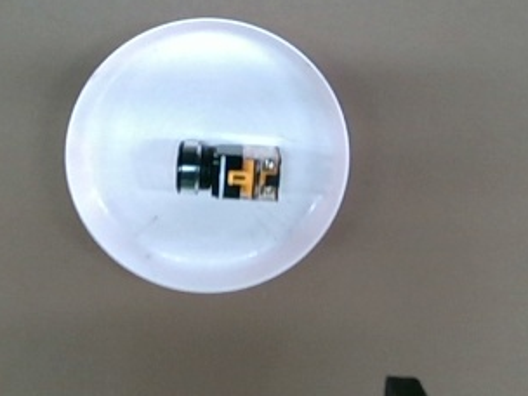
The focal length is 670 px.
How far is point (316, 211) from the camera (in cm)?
45.2
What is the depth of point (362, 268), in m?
0.473
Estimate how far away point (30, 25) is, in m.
0.431
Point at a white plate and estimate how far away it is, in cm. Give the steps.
Location: (216, 80)
Edge pixels: (66, 156), (348, 156)
Apparent size = 348 − 66 = 282 px
Actual size ≈ 18.3 cm
Distance from the camera = focal length × actual size ÷ apparent size = 670 × 18.3 ÷ 282 = 43.5 cm
